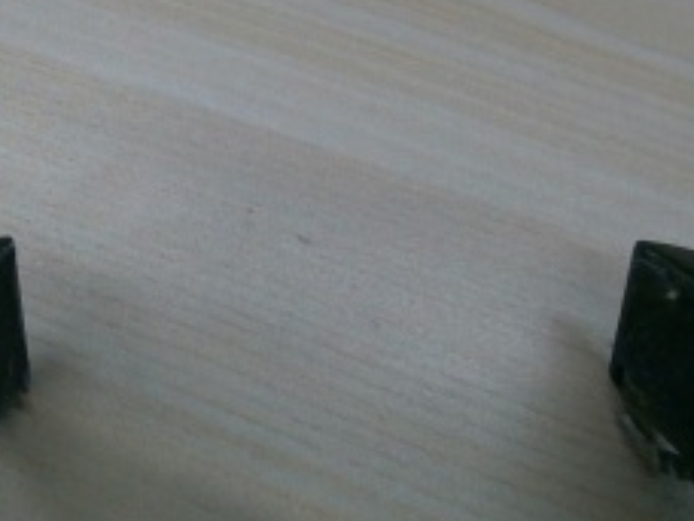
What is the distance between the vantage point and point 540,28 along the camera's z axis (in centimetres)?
13.9

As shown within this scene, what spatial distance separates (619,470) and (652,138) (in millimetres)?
62

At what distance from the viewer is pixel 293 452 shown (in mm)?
99

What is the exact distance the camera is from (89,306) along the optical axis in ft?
0.340

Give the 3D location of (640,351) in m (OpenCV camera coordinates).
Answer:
(0.036, 0.011, 0.089)

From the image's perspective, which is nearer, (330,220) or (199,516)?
(199,516)

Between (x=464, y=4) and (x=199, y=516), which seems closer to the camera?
(x=199, y=516)

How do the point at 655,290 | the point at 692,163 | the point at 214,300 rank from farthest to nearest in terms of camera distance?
1. the point at 692,163
2. the point at 214,300
3. the point at 655,290

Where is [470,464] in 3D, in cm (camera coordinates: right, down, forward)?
(1.8, 3.0, 10.2)

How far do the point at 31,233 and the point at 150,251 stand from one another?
0.021 metres

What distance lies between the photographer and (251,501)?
0.095 metres

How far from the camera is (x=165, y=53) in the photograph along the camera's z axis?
0.126m

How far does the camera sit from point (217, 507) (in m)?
0.095

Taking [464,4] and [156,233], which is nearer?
[156,233]

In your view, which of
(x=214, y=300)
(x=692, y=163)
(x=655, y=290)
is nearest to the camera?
(x=655, y=290)

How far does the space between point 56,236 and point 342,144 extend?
0.053 metres

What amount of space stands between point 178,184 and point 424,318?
0.048 meters

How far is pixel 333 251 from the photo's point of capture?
0.113m

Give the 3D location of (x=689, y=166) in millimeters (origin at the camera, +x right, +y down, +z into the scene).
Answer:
(62, -17, 128)

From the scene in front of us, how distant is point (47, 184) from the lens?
0.365ft

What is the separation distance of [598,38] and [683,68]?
0.017m

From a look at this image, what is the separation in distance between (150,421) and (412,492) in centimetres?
4.0

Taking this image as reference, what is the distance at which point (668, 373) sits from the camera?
0.084m
